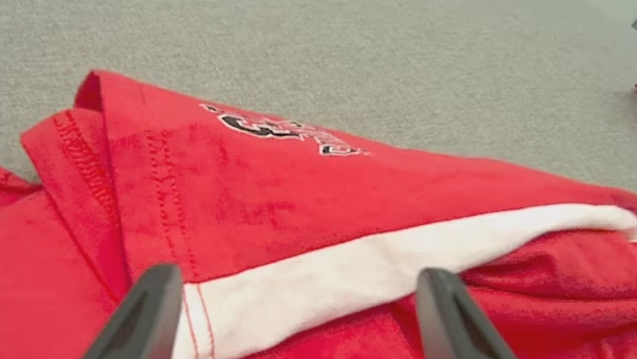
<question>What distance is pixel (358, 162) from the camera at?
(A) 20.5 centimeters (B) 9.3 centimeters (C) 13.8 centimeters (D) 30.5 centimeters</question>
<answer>(A) 20.5 centimeters</answer>
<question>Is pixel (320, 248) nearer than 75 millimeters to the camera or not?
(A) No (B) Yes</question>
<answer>(A) No</answer>
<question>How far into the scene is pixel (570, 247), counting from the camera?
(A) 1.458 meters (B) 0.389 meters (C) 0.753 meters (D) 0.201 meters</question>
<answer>(D) 0.201 meters</answer>
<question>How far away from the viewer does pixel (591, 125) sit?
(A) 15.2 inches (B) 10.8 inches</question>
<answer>(A) 15.2 inches</answer>
